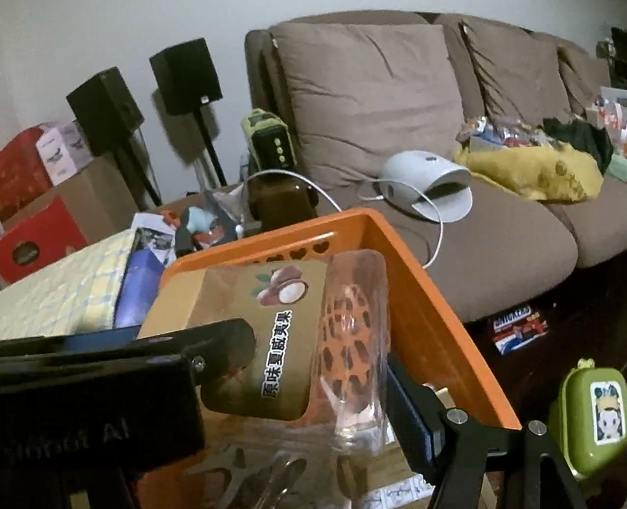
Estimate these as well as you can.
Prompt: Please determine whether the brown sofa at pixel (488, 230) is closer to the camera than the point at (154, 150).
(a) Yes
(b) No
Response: (a)

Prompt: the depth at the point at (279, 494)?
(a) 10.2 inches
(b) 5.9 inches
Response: (b)

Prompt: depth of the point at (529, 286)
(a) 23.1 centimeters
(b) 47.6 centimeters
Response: (b)

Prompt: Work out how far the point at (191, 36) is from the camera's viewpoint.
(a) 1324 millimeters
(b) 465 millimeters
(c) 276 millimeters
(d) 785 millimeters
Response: (d)

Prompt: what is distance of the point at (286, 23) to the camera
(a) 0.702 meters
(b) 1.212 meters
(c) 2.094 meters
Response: (a)

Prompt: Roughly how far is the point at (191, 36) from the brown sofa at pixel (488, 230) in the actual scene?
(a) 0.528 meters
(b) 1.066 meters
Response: (b)

